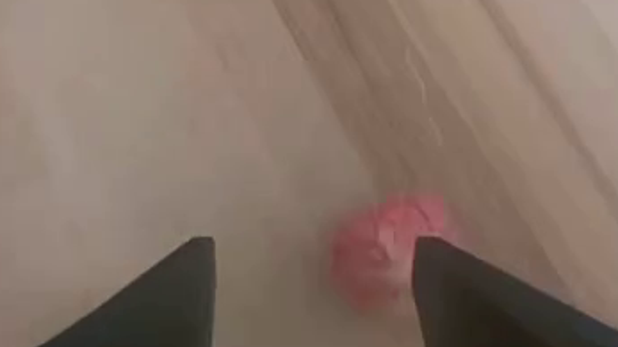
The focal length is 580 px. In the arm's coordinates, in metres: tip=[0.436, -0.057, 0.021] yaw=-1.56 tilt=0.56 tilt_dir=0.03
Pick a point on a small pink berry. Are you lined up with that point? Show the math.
Small pink berry: at (383, 251)
Going straight down, the gripper lands at: (311, 259)
Offset right in the picture ≈ 0.014 m
Offset up in the picture ≈ 0.001 m
Picture right, in the arm's axes = (cos(yaw), sin(yaw)) = (cos(-1.56), sin(-1.56)) = (0.011, -1.000)
Picture up, in the arm's axes = (-sin(yaw), cos(yaw)) = (1.000, 0.011)
Move = offset right · picture right + offset up · picture up = 0.014 · (0.011, -1.000) + 0.001 · (1.000, 0.011) = (0.001, -0.014) m
Goal = tip + move = (0.436, -0.057) + (0.001, -0.014) = (0.437, -0.071) m
Length of the move = √(0.001² + (-0.014)²) = 0.014 m
Lined up (within 0.02 m)? 0.014 < 0.02, so yes
